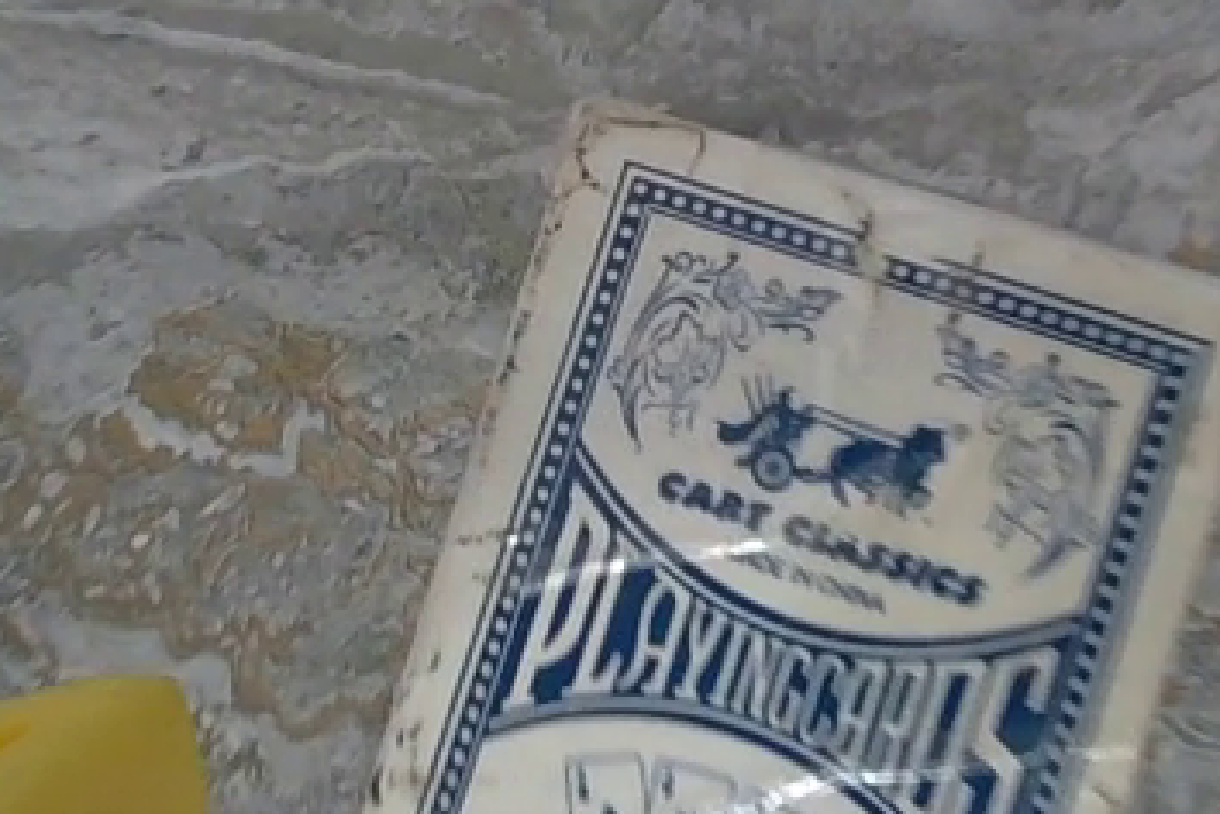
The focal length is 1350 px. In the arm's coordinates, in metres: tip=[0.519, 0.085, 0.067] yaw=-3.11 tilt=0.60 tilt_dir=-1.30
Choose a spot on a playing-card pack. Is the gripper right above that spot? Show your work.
Playing-card pack: pixel (828, 529)
Going straight down, the gripper lands at: (869, 661)
Offset right in the picture ≈ -0.003 m
Offset up in the picture ≈ 0.012 m
Picture right, in the arm's axes = (cos(yaw), sin(yaw)) = (cos(-3.11), sin(-3.11)) = (-1.000, -0.032)
Picture up, in the arm's axes = (-sin(yaw), cos(yaw)) = (0.032, -1.000)
Move = offset right * picture right + offset up * picture up = -0.003 * (-1.000, -0.032) + 0.012 * (0.032, -1.000) = (0.003, -0.012) m
Target = tip + move = (0.519, 0.085) + (0.003, -0.012) = (0.522, 0.073) m
Length of the move = sqrt(0.003^2 + (-0.012)^2) = 0.012 m
Lined up (within 0.02 m)? 0.012 < 0.02, so yes
